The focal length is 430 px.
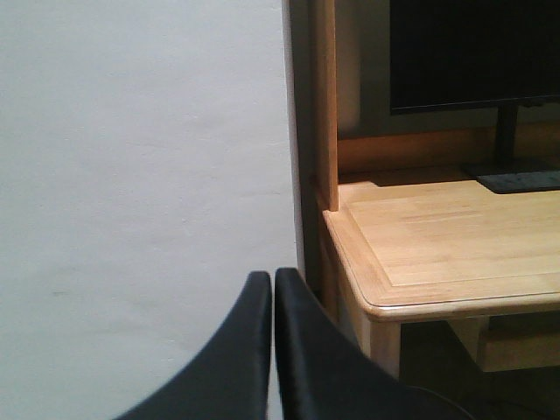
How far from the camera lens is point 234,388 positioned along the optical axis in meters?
0.066

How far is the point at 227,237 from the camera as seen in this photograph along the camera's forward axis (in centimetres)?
80.1

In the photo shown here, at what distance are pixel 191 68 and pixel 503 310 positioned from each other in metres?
0.555

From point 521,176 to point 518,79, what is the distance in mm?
188

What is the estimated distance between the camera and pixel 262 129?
2.414ft

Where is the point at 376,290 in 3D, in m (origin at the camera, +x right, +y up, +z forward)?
(0.129, -0.121, 0.534)

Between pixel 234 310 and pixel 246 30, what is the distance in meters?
0.653

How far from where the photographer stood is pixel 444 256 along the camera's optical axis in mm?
600

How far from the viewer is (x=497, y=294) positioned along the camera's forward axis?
511 mm

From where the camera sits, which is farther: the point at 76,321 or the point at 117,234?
the point at 76,321

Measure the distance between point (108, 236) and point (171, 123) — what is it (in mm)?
244

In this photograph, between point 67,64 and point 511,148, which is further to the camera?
point 511,148

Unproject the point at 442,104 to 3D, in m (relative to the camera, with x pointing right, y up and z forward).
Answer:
(0.326, 0.166, 0.834)

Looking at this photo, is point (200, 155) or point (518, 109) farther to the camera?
point (518, 109)

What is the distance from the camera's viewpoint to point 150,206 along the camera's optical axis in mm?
778

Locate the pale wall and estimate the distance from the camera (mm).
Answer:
(131, 131), 734 mm

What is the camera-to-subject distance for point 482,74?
0.813 metres

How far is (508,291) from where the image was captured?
0.514 meters
